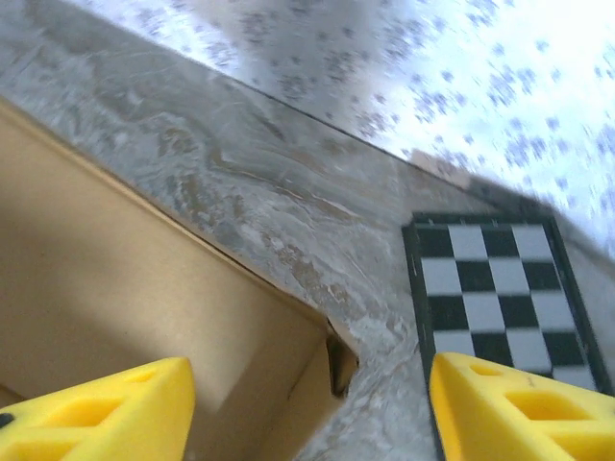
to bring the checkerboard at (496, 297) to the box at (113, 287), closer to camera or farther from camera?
closer

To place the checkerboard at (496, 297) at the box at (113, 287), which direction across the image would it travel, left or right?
left

